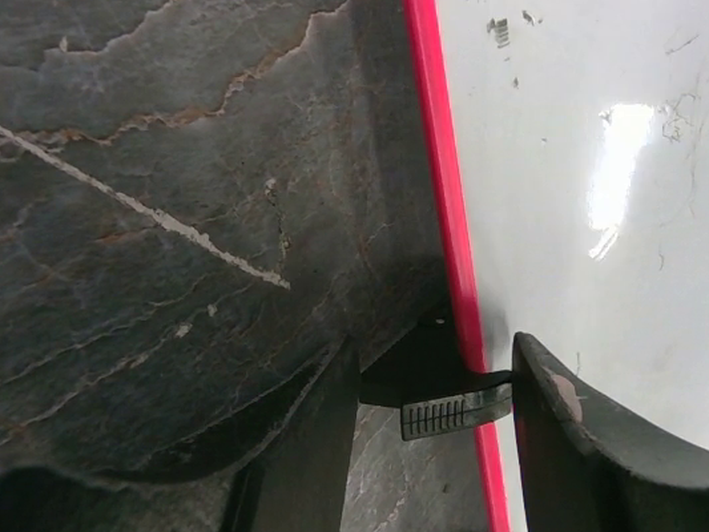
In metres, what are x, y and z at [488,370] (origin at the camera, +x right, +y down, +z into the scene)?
(0.035, 0.027, 0.145)

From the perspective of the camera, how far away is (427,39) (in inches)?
4.53

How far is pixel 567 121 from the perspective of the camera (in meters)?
0.130

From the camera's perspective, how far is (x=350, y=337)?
0.146 m

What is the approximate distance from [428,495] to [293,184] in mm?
128

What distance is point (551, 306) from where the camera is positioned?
0.148 meters

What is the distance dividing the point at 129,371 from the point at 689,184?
0.140 metres

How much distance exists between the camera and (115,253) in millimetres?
102

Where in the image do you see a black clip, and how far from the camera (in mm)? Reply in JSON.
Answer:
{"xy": [456, 411], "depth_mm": 139}

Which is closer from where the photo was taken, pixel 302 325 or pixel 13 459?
pixel 13 459

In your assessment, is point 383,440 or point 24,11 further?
point 383,440

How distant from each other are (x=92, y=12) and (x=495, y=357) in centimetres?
11.2

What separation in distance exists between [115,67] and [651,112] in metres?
0.117

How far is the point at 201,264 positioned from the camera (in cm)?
11.5

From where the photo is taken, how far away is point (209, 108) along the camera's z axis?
0.366 ft

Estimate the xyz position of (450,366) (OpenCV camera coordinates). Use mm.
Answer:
(25, 26, 147)

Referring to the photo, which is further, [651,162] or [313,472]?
[651,162]

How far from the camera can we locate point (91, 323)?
0.100 meters
